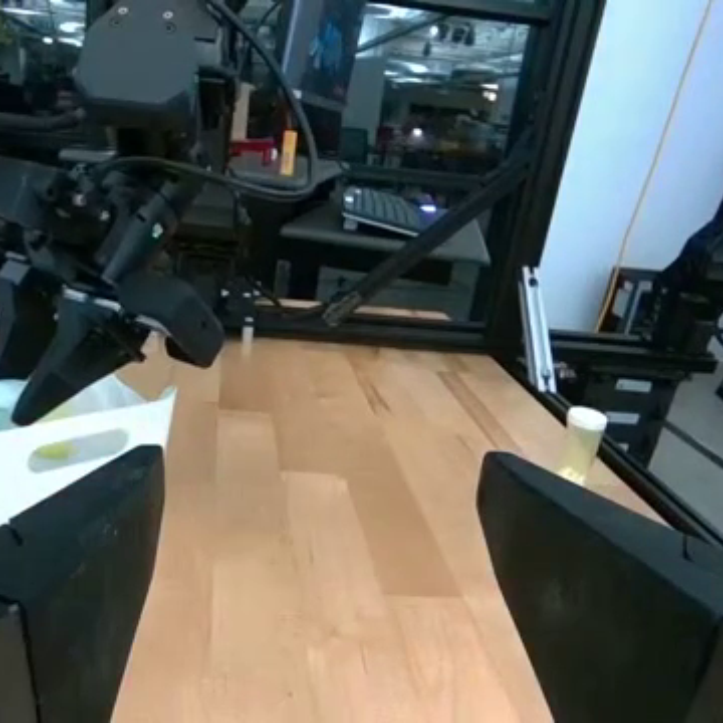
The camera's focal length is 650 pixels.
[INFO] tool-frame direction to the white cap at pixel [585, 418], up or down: down
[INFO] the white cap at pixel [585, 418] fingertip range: 43.1 centimeters
